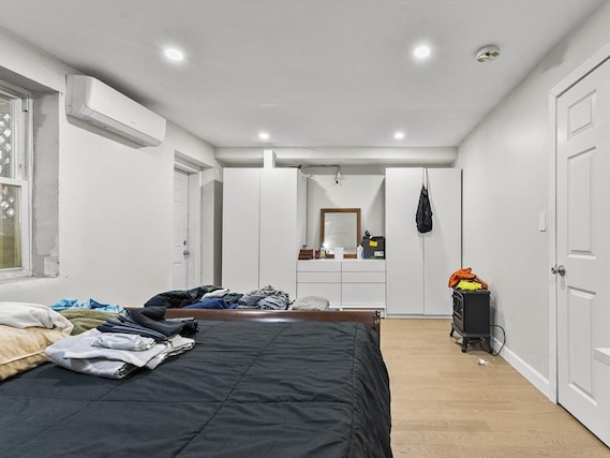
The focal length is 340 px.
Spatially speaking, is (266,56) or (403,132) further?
(403,132)

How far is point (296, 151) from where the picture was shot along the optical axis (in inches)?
191

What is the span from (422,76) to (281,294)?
7.04 ft

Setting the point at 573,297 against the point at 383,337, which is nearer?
the point at 573,297

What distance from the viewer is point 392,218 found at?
4.65 metres

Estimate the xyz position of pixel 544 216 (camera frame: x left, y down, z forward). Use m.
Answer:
(-1.73, -0.09, 2.36)

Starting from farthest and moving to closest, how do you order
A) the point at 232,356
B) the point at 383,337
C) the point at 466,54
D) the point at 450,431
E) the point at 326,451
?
1. the point at 383,337
2. the point at 466,54
3. the point at 450,431
4. the point at 232,356
5. the point at 326,451

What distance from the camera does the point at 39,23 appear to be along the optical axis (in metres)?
2.09

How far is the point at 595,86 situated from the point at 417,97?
142 centimetres

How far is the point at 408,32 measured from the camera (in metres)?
2.09

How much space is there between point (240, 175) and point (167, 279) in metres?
1.81

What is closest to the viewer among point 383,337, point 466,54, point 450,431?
point 450,431

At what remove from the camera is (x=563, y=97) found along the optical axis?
84.7 inches

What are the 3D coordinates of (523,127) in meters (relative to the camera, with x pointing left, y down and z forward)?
(-1.81, -0.84, 2.71)

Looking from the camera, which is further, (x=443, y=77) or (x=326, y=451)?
(x=443, y=77)

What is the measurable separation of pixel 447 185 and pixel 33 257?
450 cm

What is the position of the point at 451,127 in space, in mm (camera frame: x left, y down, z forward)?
(-1723, -1190, 3865)

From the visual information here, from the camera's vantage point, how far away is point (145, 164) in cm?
341

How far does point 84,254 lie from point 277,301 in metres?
1.54

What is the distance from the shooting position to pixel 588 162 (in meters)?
1.90

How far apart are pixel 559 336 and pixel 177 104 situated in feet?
12.2

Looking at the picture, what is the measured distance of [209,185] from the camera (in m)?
4.98

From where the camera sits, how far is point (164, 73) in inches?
107
